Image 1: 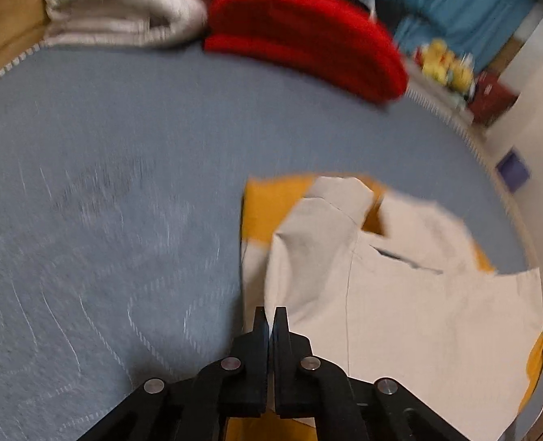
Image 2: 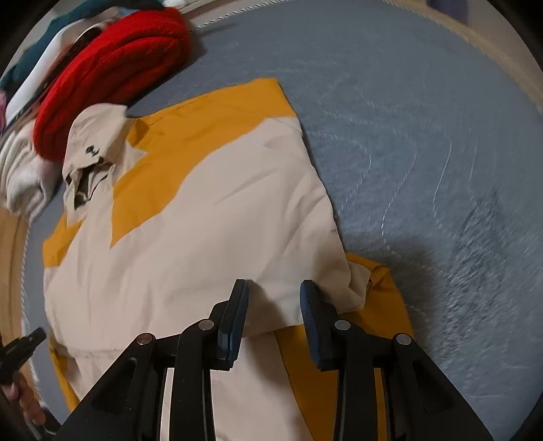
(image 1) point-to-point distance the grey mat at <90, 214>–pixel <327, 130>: 42.6 centimeters
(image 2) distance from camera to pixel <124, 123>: 21.4 centimeters
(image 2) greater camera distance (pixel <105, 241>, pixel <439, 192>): Pixel <105, 241>
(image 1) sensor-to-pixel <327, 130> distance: 46.3 centimeters
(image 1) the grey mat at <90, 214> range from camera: 22.0 centimeters
